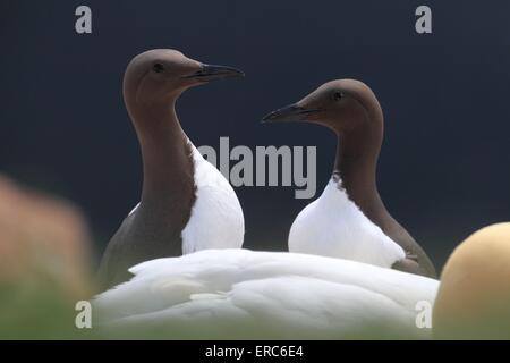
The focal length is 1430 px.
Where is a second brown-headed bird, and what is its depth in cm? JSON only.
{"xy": [351, 184], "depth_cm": 132.6}
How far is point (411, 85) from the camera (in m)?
1.328
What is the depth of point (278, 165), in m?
1.312
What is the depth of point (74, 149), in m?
1.290
